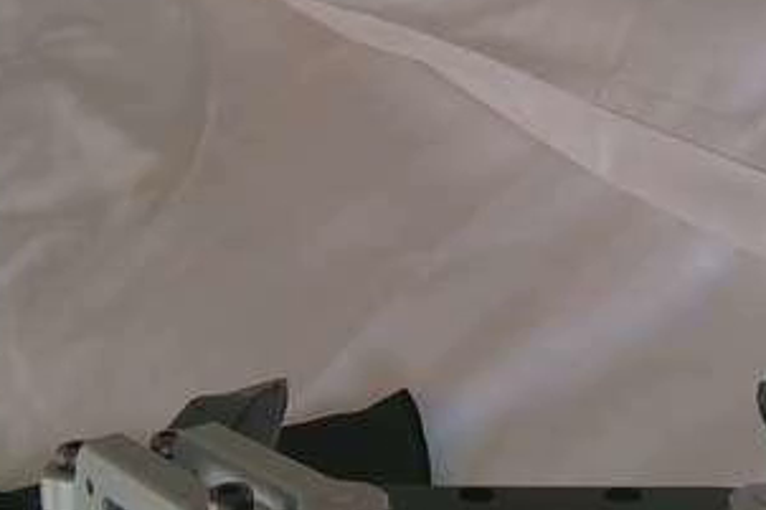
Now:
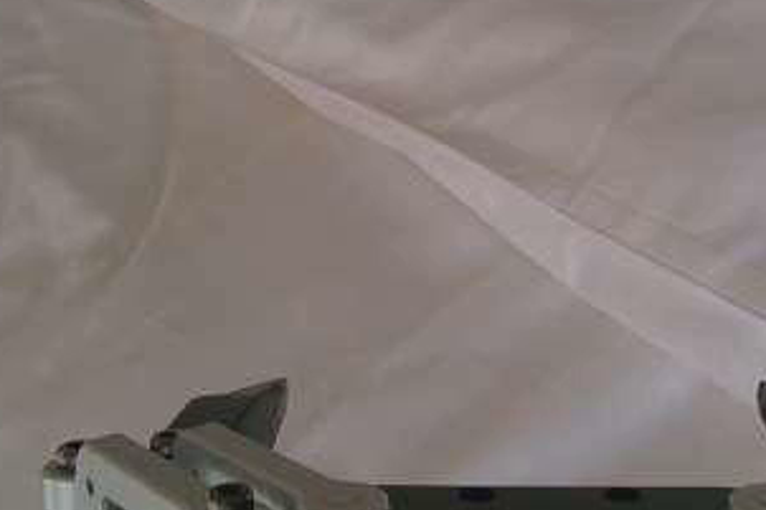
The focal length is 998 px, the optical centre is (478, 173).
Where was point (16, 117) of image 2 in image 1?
[56, 68]
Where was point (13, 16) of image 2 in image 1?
out of view
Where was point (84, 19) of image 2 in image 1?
out of view
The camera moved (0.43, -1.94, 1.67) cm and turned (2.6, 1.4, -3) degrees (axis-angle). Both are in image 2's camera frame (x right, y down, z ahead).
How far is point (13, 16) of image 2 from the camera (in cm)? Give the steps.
Same point in image 1: out of view, so can't triangulate
Depth ≈ 80.4 cm
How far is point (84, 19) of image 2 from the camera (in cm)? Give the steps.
Same point in image 1: out of view, so can't triangulate
Depth ≈ 77.1 cm
